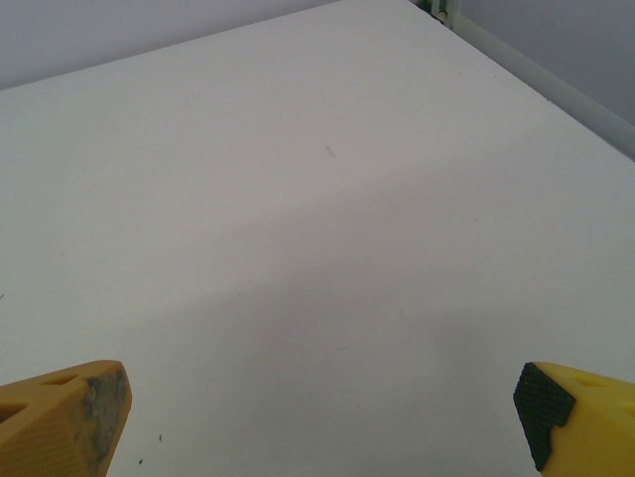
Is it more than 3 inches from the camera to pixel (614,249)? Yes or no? yes
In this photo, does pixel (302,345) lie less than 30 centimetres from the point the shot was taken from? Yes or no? yes
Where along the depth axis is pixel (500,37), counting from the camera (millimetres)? 364 millimetres
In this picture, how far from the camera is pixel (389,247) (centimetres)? 20.0 centimetres
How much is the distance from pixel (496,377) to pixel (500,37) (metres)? 0.338 metres
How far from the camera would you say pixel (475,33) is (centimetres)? 39.6 centimetres
